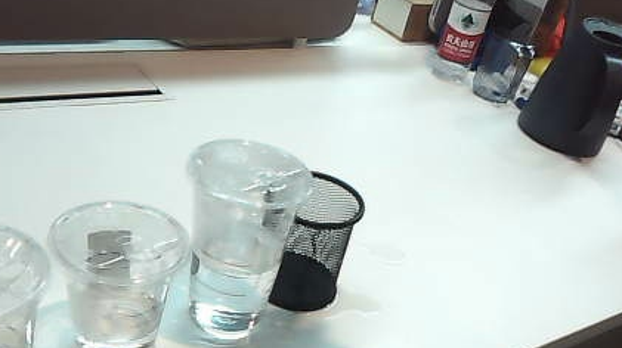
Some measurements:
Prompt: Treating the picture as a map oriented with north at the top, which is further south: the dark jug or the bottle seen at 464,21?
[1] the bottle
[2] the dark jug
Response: 2

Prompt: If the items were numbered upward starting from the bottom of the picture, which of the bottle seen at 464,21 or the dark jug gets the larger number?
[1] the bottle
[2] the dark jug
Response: 1

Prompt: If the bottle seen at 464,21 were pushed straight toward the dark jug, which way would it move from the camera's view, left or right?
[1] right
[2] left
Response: 1

